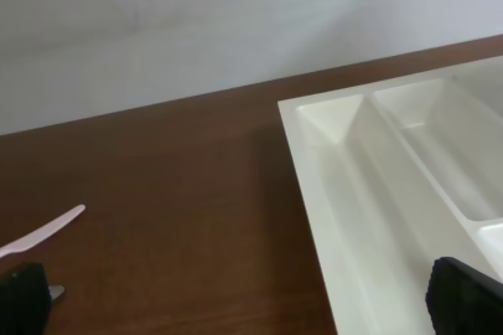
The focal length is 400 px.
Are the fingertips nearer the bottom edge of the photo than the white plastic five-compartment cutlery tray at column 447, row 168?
yes
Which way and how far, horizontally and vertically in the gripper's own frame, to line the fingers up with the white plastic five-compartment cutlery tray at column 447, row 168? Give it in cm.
18.7 cm right, 11.2 cm down
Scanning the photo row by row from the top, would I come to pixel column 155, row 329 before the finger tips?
no
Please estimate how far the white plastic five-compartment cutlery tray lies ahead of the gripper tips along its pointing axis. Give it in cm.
24.5 cm
